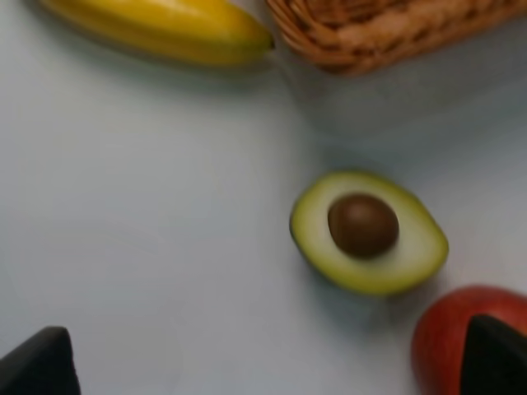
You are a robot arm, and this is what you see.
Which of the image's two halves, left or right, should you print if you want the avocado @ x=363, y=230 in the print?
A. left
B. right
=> B.
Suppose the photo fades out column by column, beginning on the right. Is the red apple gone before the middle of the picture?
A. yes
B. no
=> A.
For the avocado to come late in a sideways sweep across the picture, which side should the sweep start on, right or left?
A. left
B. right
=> A.
